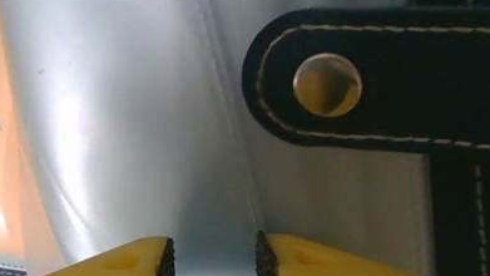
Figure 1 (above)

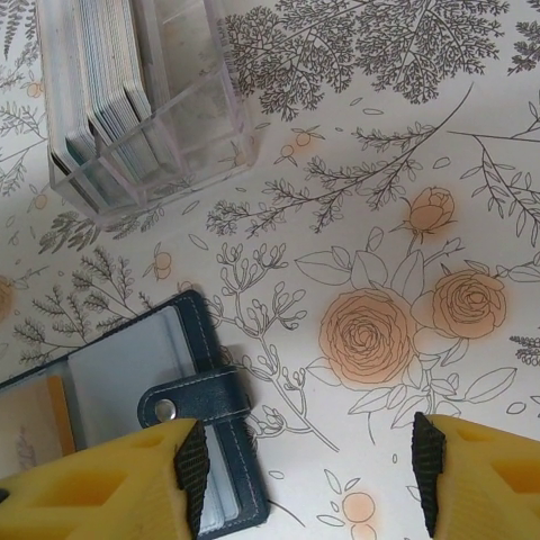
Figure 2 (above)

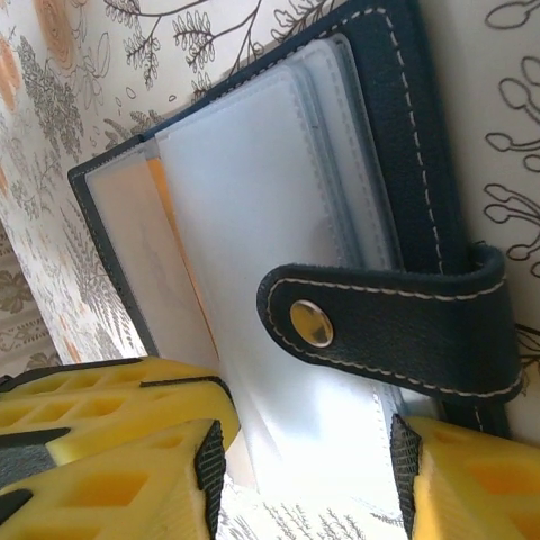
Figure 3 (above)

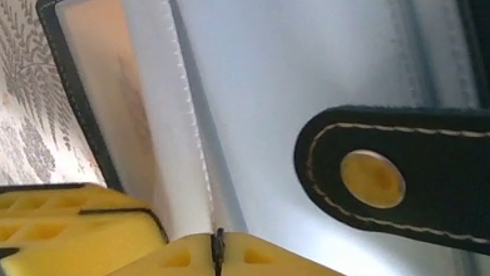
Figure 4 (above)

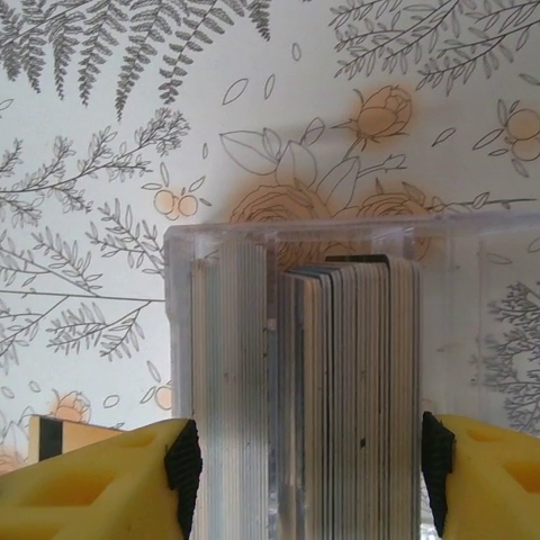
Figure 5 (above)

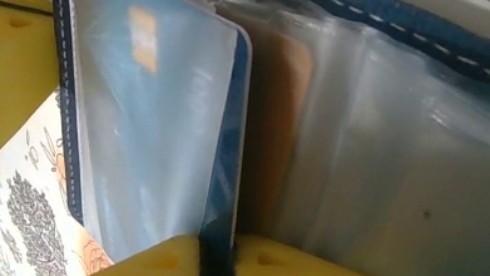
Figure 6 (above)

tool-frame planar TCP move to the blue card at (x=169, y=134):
Left 9 mm and up 23 mm
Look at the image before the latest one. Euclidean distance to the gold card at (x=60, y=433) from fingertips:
146 mm
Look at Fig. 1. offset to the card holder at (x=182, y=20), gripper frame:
Left 6 mm, up 43 mm and forward 12 mm
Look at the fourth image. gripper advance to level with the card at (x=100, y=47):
74 mm
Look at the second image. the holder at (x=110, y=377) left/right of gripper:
Left
